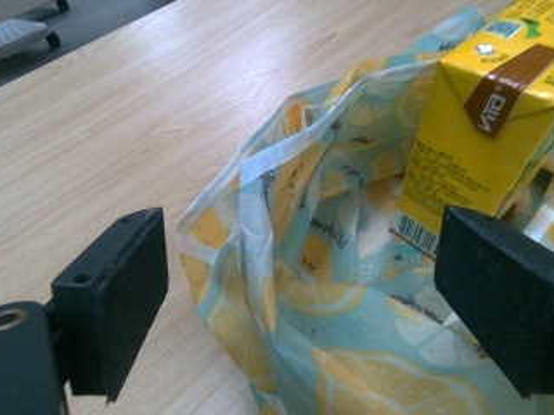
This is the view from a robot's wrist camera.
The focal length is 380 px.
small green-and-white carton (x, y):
Small green-and-white carton not found.
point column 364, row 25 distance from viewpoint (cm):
34.7
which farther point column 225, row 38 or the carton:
point column 225, row 38
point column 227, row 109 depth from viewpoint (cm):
29.3
